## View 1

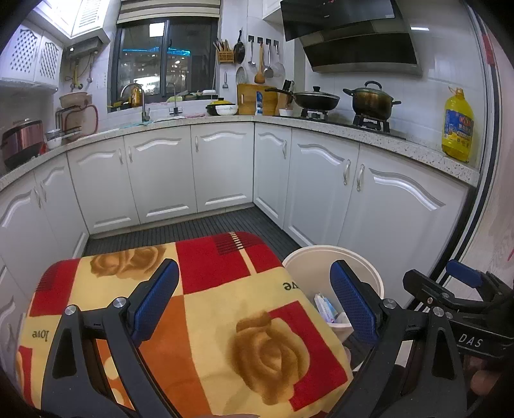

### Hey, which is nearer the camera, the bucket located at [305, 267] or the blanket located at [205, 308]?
The blanket

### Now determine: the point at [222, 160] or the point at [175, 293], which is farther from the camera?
The point at [222, 160]

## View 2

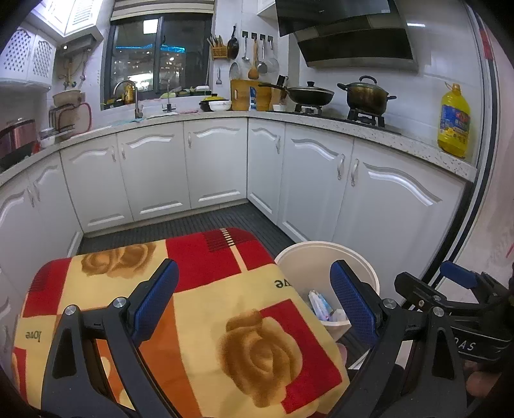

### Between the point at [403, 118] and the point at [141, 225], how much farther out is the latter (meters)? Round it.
Approximately 0.50 m

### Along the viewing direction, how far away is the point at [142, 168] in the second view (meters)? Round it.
Approximately 1.14 m

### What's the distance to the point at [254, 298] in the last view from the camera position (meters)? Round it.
Approximately 0.29 m

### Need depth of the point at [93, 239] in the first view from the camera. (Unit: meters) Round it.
Approximately 1.14 m

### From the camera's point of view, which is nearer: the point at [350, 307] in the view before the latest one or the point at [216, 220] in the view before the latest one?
The point at [350, 307] in the view before the latest one

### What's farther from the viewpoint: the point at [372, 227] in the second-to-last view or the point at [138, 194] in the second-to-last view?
The point at [138, 194] in the second-to-last view

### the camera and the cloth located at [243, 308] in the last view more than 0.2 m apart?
Yes

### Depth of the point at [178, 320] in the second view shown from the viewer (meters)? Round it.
Approximately 0.24 m

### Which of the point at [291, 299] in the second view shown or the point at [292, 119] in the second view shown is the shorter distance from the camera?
The point at [291, 299] in the second view shown

